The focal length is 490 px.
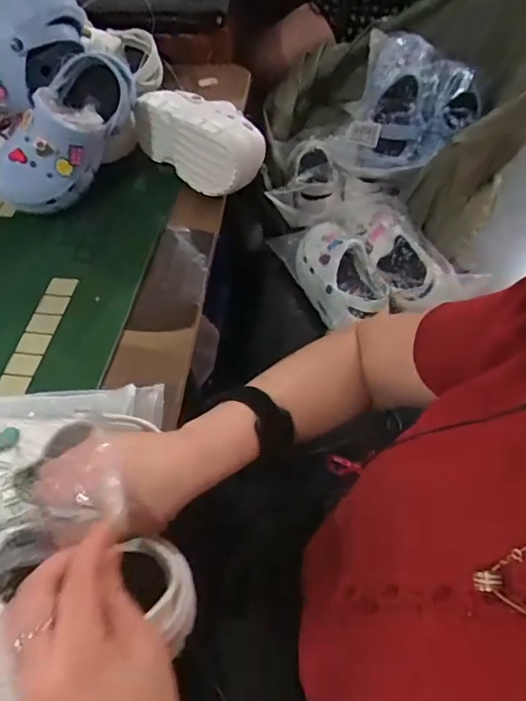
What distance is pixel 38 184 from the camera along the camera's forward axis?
696 mm

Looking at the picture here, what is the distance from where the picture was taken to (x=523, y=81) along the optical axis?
0.804 meters

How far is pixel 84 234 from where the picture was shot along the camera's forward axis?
760mm

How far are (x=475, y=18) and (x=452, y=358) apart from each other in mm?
1079

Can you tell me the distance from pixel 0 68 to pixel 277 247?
54.3cm

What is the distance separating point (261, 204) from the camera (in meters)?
1.166

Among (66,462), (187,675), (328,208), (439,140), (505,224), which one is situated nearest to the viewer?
(66,462)

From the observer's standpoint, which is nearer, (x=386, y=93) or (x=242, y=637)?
(x=242, y=637)

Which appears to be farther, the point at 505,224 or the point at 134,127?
the point at 505,224

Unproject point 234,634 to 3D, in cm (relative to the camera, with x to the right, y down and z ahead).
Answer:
(-2.6, 26.1, 45.1)

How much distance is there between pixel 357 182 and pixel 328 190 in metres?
0.063

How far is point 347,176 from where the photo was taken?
0.994 m

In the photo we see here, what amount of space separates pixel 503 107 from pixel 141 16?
28.77 inches

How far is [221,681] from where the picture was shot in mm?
421

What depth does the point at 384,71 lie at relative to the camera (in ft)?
3.059

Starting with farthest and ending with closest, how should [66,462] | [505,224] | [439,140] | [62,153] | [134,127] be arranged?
[505,224] > [439,140] > [134,127] > [62,153] > [66,462]

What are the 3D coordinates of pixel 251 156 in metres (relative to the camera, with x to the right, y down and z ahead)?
(-0.016, -0.269, 0.681)

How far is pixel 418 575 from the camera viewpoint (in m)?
0.283

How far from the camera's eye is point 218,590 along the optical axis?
0.472 m

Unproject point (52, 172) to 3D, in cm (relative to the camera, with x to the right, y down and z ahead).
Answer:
(-29.6, -25.0, 69.1)

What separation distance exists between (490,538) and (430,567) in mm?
41

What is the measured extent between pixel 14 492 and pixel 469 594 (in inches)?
11.13

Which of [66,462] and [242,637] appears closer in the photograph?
[66,462]
